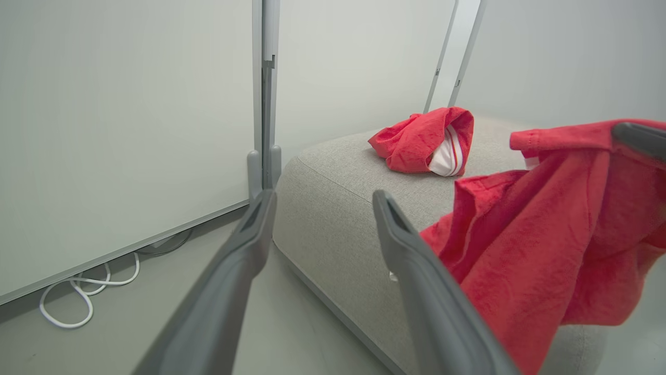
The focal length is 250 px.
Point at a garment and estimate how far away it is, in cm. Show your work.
Position in the image: (424, 145)
Opposite edges: (373, 135), (471, 143)
Apparent size = sqrt((471 - 373)^2 + (143 - 135)^2) = 98 px
Real size: about 15.9 cm
Depth = focal length * real size / apparent size = 250 * 15.9 / 98 = 40.6 cm
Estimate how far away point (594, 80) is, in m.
0.89
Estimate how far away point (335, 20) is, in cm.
73.5
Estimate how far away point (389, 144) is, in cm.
44.3
